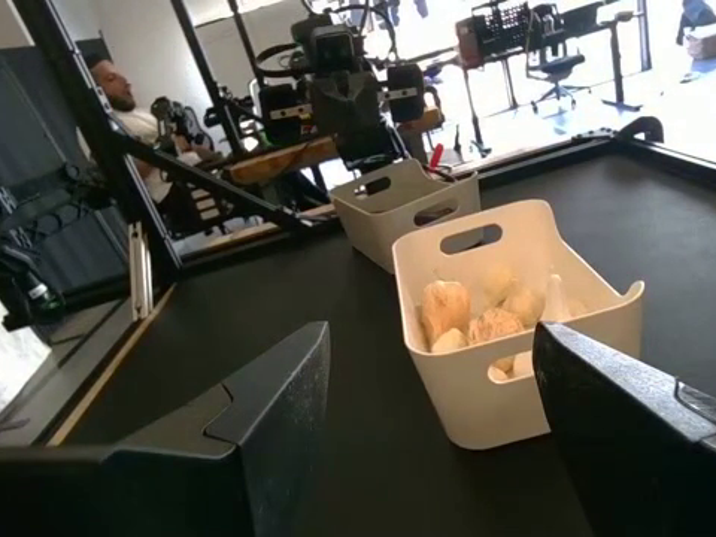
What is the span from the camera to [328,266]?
0.652 m

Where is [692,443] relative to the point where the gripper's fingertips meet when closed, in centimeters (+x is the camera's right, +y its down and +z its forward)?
(2.1, 0.3, -5.2)

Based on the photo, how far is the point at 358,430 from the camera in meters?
0.345

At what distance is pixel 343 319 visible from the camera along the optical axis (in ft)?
1.641

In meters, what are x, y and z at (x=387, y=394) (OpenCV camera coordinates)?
(0.023, 0.096, 0.370)

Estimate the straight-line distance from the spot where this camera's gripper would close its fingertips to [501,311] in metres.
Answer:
0.278

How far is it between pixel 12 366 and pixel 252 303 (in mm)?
2471

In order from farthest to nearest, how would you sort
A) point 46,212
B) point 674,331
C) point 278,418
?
point 46,212 → point 674,331 → point 278,418

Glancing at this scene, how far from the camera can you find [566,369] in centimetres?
8.7

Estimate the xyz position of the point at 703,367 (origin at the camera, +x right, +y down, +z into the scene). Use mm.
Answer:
(220, 63, 289)

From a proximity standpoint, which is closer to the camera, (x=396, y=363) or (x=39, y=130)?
(x=396, y=363)

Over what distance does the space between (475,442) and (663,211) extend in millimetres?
361

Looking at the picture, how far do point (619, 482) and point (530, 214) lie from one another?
364mm

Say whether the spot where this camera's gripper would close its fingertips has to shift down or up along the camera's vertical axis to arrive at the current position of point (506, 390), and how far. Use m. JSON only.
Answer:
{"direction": "down", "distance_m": 0.051}

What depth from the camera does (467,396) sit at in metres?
0.277

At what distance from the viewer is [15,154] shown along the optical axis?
2665mm

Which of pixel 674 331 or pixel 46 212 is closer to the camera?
pixel 674 331

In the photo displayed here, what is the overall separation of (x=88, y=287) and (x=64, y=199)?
0.169 m

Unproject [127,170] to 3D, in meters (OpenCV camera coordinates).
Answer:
(-0.338, -0.144, 0.745)

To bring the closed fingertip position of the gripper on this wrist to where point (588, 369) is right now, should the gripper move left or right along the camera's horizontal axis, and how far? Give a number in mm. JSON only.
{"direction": "right", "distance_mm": 19}

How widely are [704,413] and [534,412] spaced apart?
0.236 meters

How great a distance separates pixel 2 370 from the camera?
2462 millimetres

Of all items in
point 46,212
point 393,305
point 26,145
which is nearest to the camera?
point 393,305

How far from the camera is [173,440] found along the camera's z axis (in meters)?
0.061

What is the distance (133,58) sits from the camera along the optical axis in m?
2.725

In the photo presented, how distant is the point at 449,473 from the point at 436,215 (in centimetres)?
32.1

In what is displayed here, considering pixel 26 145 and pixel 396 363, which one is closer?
pixel 396 363
